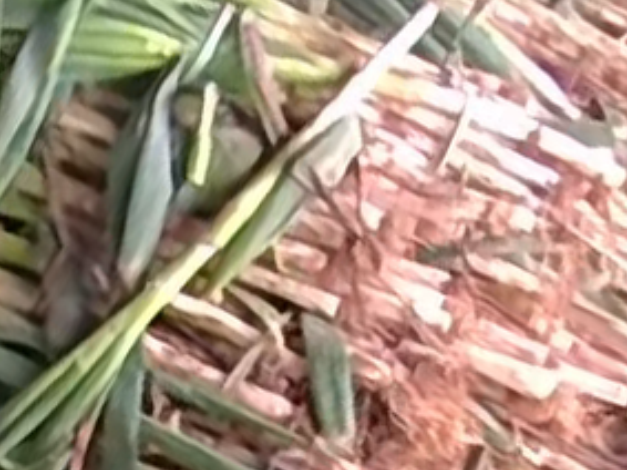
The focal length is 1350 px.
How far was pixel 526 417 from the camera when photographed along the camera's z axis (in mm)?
1317

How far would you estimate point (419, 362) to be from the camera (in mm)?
1232

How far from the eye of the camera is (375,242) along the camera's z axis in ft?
4.198

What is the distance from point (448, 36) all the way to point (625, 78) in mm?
293

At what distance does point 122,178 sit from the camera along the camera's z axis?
4.216 feet

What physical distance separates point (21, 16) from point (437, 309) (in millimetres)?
476

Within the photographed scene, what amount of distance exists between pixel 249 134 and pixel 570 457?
1.453 feet

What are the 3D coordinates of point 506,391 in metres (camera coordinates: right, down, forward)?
(0.184, 0.149, 1.283)

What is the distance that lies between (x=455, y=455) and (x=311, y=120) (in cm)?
37.4

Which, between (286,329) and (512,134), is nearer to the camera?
(286,329)

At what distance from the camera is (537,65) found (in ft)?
5.552

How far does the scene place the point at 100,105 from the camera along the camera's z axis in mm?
1333

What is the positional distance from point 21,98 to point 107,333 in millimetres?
239

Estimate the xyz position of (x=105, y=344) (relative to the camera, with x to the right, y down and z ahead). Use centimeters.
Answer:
(-18.3, 9.6, 118.3)

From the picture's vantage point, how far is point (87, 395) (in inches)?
45.88

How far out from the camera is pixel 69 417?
3.807ft

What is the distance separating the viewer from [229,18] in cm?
133.4

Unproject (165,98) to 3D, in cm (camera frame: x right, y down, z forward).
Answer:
(-14.2, -13.0, 129.5)

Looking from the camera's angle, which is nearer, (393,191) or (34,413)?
(34,413)

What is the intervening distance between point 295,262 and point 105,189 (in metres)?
0.196
